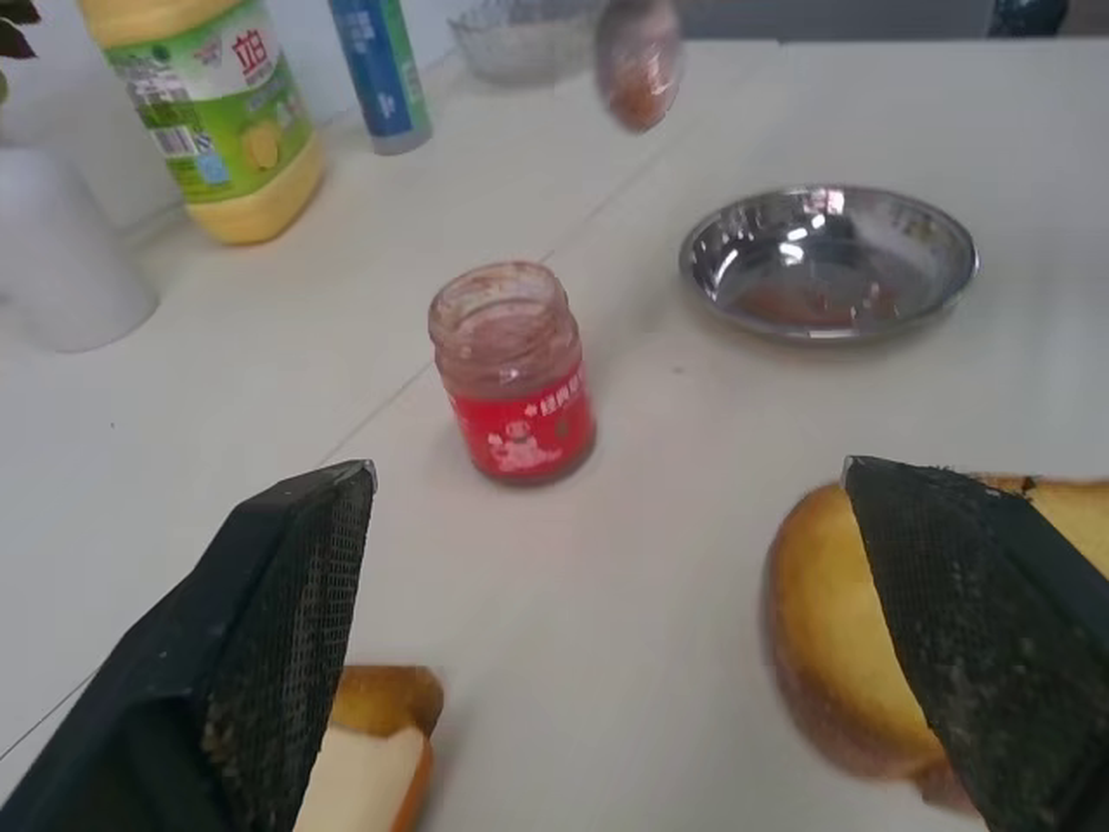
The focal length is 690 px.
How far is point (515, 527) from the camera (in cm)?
28.5
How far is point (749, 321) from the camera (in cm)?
32.9
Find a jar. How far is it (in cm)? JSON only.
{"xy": [503, 328], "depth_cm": 25.3}
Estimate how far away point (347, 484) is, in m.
0.089
